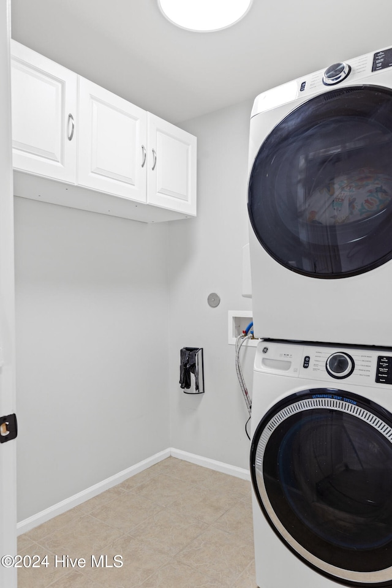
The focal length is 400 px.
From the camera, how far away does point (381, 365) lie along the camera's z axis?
118 cm

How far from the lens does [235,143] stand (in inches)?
109

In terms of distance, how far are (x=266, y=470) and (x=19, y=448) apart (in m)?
1.44

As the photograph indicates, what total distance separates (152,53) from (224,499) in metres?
2.58

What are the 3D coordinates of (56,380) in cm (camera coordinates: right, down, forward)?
(-81, 50, 234)

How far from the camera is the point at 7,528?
1.07 m

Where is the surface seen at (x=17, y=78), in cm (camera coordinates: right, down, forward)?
(-76, -92, 171)

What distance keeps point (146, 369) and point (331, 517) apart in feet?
6.12

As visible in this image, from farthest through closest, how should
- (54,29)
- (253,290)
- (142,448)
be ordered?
(142,448)
(54,29)
(253,290)

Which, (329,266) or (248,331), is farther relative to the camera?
(248,331)

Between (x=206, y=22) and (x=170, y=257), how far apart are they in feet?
5.41

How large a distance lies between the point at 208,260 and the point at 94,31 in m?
1.53

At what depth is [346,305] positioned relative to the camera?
49.0 inches

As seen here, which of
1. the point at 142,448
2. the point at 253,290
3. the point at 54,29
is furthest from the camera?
the point at 142,448

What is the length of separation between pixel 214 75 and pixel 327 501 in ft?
7.37

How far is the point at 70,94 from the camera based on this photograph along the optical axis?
192 centimetres

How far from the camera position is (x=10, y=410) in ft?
3.58

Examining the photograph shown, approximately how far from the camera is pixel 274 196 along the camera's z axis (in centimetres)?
137

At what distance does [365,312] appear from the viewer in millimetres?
1211

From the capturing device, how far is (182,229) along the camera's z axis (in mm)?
3059

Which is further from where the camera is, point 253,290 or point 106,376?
point 106,376

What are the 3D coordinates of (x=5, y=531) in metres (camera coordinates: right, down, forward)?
(-0.51, 0.64, 1.07)
